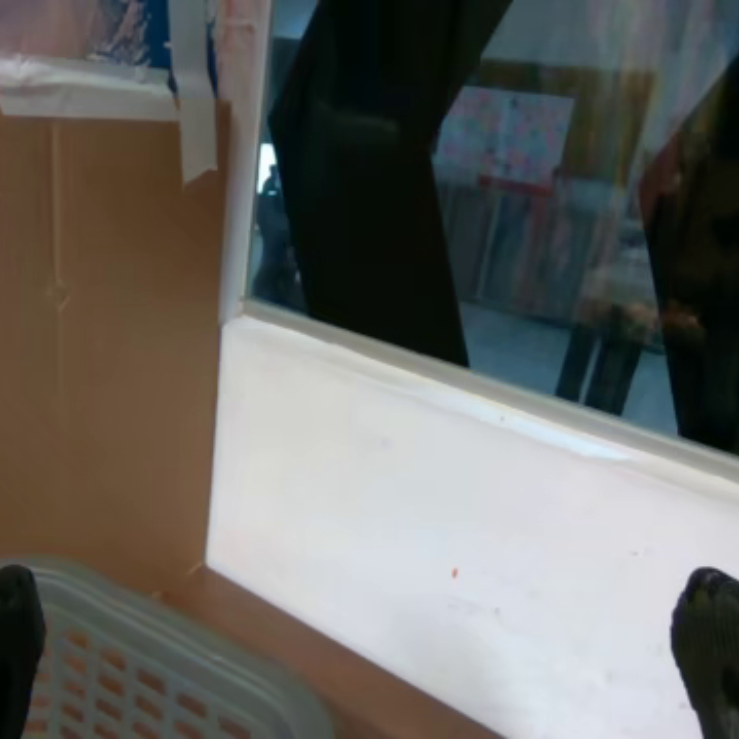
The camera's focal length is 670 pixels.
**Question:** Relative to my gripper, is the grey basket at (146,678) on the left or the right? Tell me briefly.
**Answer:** Confirmed: left.

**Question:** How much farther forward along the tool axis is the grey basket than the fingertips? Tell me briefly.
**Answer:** Estimated 24.0 centimetres.

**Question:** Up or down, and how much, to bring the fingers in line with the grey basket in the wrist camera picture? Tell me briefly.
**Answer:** 31.3 centimetres down relative to the gripper axis.

